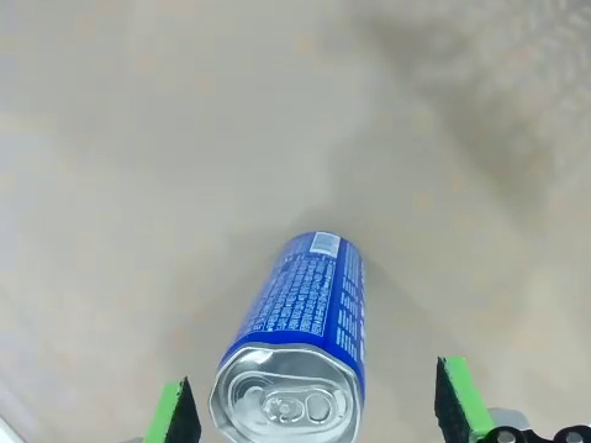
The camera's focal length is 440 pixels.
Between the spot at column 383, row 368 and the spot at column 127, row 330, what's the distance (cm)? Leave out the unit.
17.5
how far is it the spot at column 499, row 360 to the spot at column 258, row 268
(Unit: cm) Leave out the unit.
16.6
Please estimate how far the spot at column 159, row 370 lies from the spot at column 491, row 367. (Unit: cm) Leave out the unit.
22.6
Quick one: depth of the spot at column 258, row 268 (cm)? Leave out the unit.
26.5
